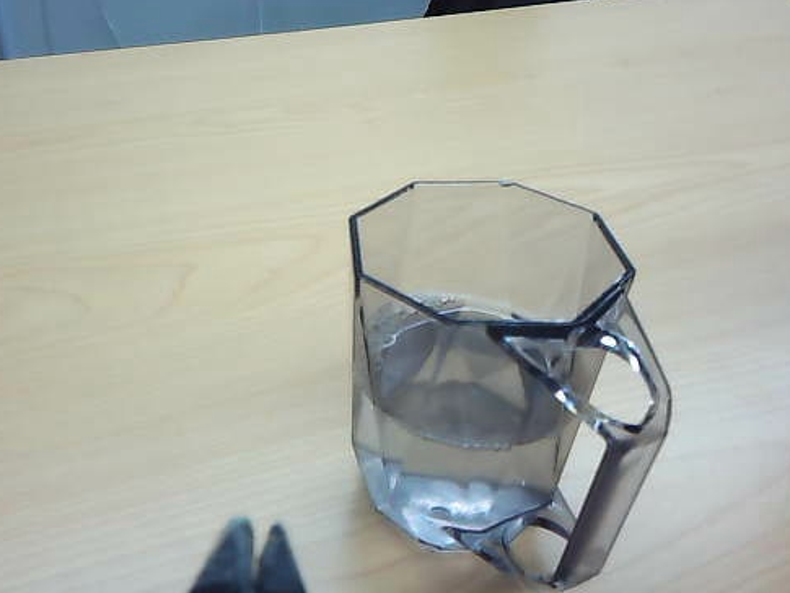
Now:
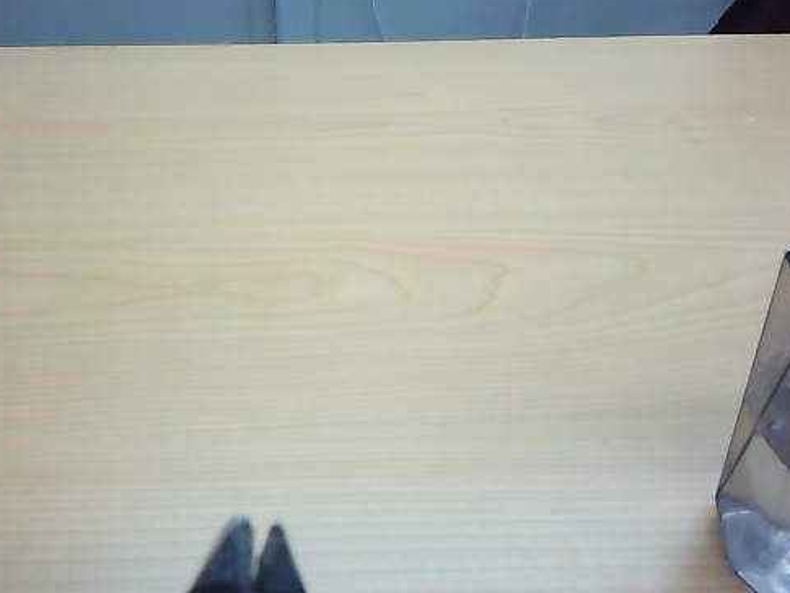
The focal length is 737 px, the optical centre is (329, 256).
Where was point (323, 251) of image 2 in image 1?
out of view
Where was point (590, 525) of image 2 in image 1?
[255, 498]
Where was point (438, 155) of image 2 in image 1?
[131, 163]
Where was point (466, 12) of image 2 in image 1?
[201, 14]
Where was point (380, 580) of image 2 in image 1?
out of view
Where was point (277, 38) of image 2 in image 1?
[2, 55]
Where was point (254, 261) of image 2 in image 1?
out of view
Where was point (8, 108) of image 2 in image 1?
out of view
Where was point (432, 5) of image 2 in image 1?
[166, 10]
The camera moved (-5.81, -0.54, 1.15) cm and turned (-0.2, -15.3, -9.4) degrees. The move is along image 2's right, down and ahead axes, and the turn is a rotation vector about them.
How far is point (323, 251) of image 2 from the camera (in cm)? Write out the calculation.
Same point in image 1: out of view, so can't triangulate
Depth by eye ~ 39.2 cm
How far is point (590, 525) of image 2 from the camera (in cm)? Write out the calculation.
Same point in image 1: (255, 498)
Lens distortion: small
Corrected for the turn = (255, 498) rotated by (0.2, 15.3, 9.4) degrees = (414, 496)
Parallax in x = 414 - 590 = -176 px
Pixels from centre = 414 - 329 = 85 px
Depth = (focal length * move right - pixels from centre * move ahead) / parallax = (737 * (-5.81) - 85 * 1.15) / (-176) = (-4281.97 - 97.75) / (-176) = -4379.72 / (-176) = 24.9 cm
